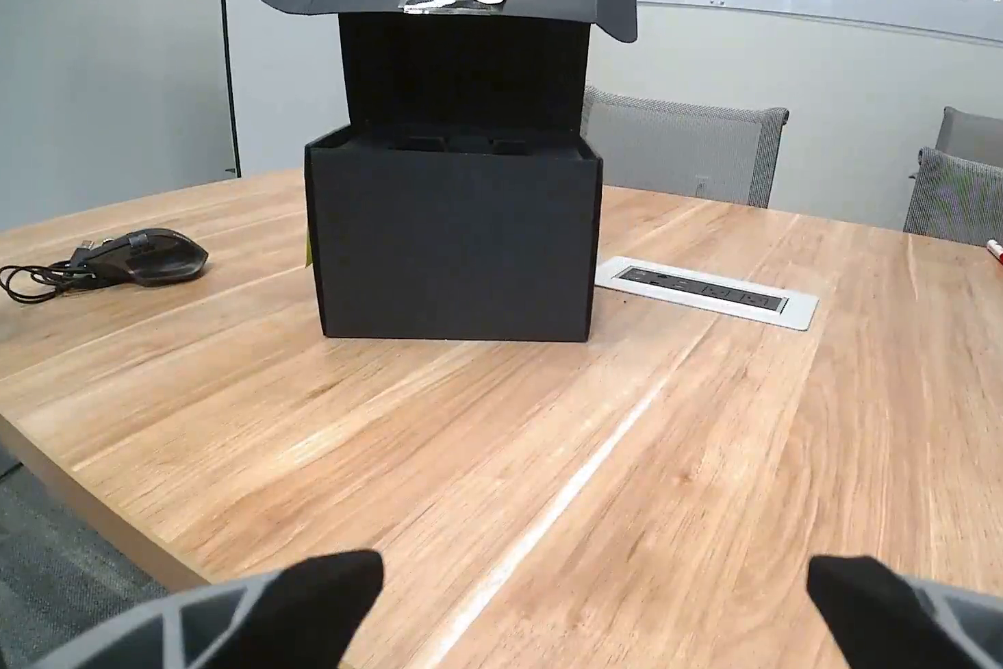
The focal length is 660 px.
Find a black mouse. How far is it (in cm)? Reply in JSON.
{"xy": [148, 254], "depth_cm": 62.2}
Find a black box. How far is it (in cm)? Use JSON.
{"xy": [452, 203], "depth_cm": 51.4}
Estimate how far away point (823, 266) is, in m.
0.86
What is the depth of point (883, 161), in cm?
260.5
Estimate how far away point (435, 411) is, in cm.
44.9
